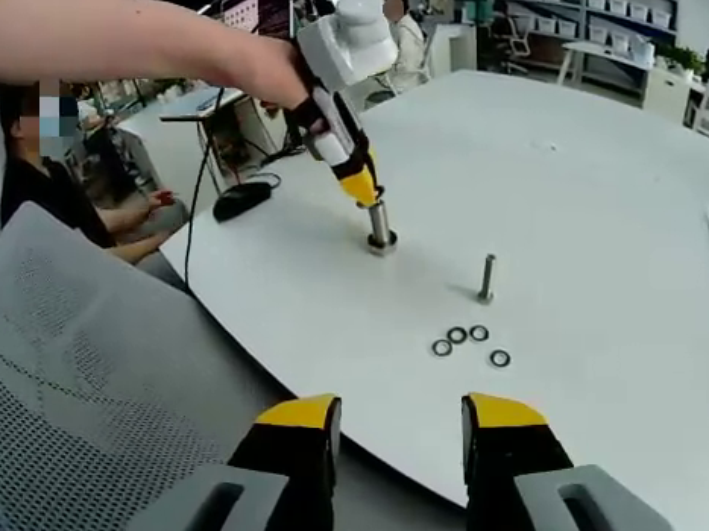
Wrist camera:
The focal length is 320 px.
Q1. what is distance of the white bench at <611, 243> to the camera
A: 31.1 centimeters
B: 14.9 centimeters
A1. A: 31.1 centimeters

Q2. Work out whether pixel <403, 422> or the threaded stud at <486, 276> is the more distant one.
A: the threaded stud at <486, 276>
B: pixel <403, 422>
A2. A: the threaded stud at <486, 276>

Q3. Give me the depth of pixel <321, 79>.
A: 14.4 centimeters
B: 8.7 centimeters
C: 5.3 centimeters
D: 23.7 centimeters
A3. D: 23.7 centimeters

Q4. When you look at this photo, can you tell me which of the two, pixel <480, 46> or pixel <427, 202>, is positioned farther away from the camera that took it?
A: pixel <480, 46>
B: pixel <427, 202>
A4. A: pixel <480, 46>

